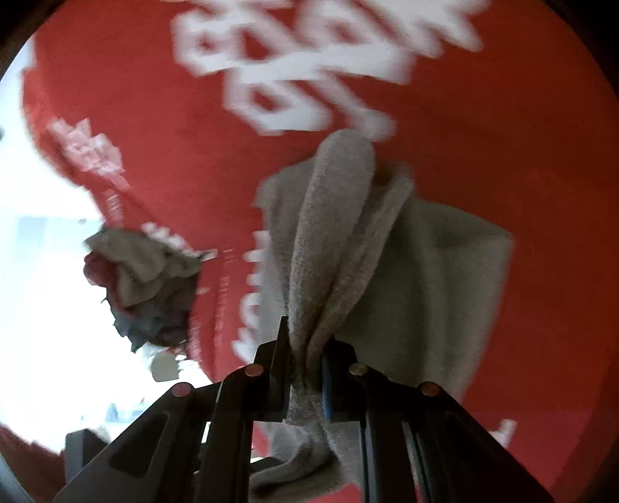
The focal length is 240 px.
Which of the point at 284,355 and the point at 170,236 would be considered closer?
the point at 284,355

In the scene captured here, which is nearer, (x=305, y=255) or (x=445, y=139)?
(x=305, y=255)

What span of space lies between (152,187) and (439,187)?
1.424 feet

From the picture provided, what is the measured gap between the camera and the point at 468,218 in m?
0.136

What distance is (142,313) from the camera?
852mm

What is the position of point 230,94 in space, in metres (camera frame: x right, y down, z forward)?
(-0.056, -0.130, 0.142)

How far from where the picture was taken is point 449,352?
0.128 metres

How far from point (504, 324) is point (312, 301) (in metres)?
0.133

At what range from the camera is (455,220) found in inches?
5.51

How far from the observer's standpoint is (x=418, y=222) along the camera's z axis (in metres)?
0.147

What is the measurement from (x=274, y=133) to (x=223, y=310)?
1.603 feet

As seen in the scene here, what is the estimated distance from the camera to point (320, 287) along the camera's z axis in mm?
101

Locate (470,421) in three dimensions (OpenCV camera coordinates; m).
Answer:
(0.051, 0.048, 0.047)

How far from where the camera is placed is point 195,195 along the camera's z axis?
0.332 meters

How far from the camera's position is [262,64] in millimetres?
112

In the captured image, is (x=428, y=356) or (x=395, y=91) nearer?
(x=395, y=91)

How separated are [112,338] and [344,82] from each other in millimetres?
3405

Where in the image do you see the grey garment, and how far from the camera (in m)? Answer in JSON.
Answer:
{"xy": [426, 279], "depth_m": 0.138}
